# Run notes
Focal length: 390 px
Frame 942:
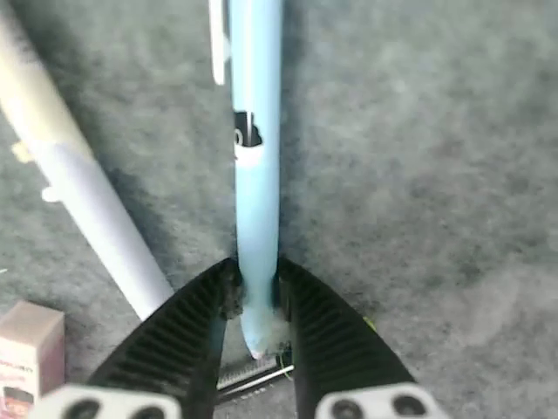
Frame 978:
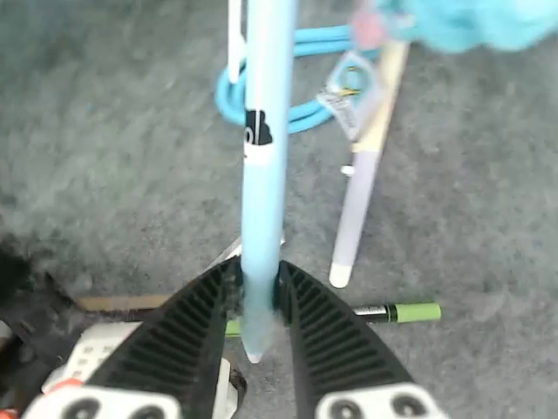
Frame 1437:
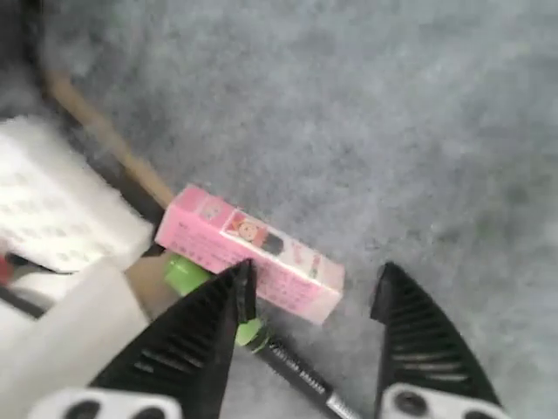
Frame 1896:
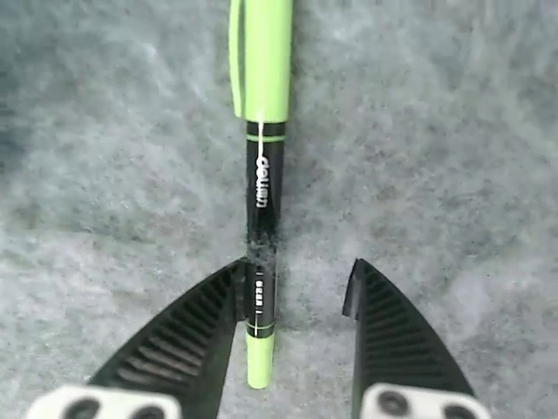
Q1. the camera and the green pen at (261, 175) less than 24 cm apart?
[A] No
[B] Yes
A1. B

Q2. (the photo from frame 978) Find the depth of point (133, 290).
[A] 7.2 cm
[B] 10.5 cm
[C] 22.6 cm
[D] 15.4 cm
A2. C

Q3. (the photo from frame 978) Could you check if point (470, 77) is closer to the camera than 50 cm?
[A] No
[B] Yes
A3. B

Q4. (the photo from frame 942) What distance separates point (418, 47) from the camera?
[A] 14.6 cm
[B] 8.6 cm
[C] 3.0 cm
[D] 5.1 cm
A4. B

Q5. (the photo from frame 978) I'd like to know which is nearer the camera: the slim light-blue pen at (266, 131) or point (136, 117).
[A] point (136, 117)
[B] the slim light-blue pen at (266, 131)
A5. B

